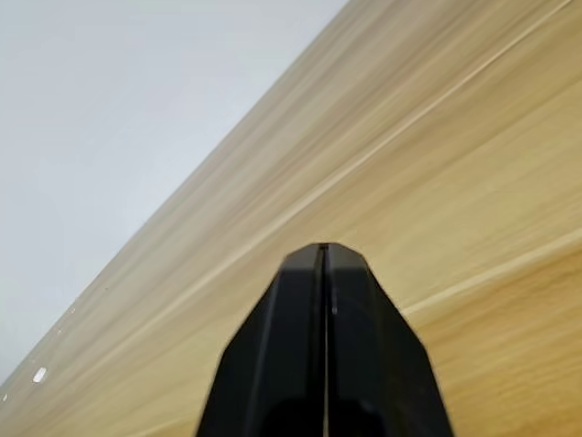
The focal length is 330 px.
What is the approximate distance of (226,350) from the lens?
0.211 ft

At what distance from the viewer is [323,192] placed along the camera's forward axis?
235 mm

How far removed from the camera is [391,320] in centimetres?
6.6

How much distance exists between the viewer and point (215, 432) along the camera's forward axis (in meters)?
0.051
